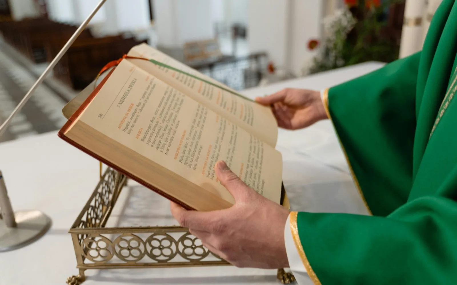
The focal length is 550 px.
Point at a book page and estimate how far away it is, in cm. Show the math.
Pixel: (180, 132)
Endpoints: (98, 93), (280, 183)
Apparent size = sqrt((280 - 98)^2 + (183 - 93)^2) = 203 px
Actual size ≈ 26.0 cm
Depth = focal length * actual size / apparent size = 550 * 26.0 / 203 = 70.4 cm
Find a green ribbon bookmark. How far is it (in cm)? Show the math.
Pixel: (200, 79)
Endpoints: (150, 59), (256, 102)
Apparent size = sqrt((256 - 150)^2 + (102 - 59)^2) = 114 px
Actual size ≈ 17.7 cm
Depth = focal length * actual size / apparent size = 550 * 17.7 / 114 = 85.4 cm
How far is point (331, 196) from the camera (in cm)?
91.3
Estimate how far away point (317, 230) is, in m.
0.62
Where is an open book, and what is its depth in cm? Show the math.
Pixel: (177, 132)
Endpoints: (86, 99), (281, 168)
Apparent size = sqrt((281 - 86)^2 + (168 - 99)^2) = 207 px
Actual size ≈ 26.5 cm
Depth = focal length * actual size / apparent size = 550 * 26.5 / 207 = 70.4 cm
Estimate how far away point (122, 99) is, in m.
0.68
